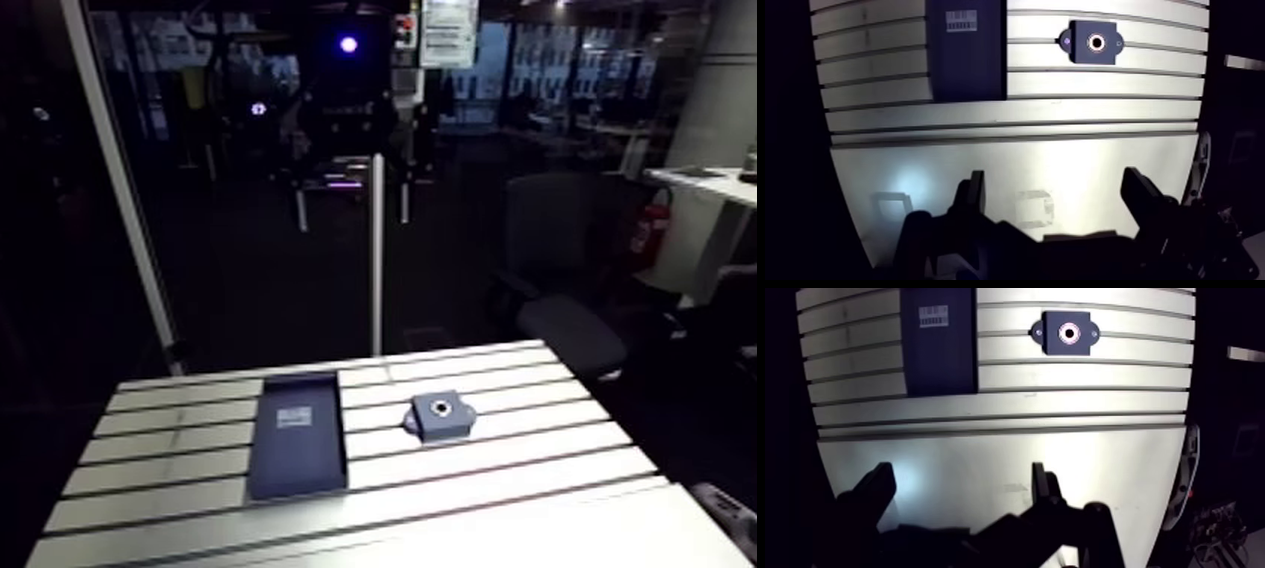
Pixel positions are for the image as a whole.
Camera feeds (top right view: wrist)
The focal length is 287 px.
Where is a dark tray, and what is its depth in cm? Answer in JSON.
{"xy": [967, 71], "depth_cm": 47.3}
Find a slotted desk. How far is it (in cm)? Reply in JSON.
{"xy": [1062, 142], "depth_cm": 52.8}
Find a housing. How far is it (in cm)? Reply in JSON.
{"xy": [1093, 43], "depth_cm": 44.6}
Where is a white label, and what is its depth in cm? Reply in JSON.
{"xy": [961, 19], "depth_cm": 43.8}
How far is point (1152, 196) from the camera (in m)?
0.132
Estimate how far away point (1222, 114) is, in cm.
155.7
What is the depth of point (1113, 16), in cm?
45.2
